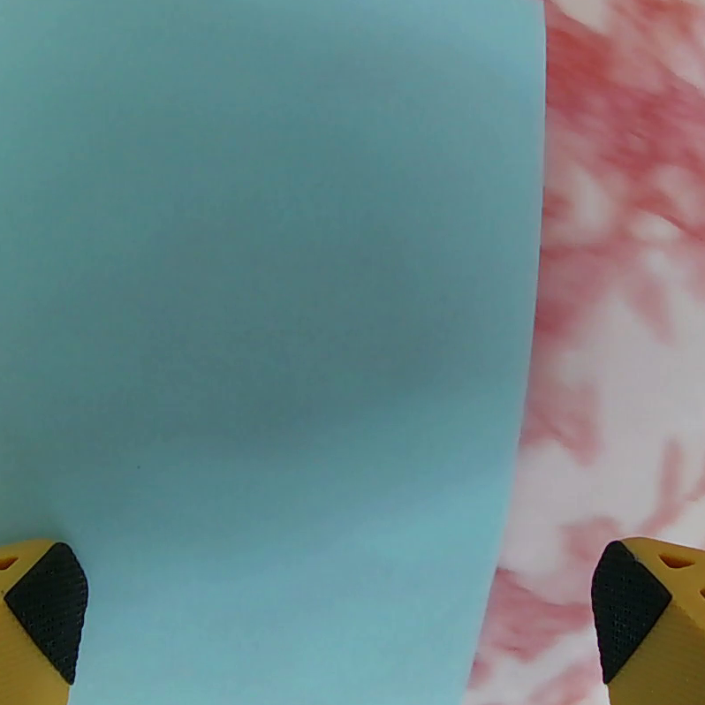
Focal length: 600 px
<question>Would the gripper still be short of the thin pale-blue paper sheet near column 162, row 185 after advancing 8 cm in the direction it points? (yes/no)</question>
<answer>No</answer>
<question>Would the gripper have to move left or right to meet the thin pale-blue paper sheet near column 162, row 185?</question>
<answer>Left</answer>
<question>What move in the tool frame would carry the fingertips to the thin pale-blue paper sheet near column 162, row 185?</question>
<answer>Left by 2.3 cm, up by 5.2 cm and forward by 4.0 cm</answer>
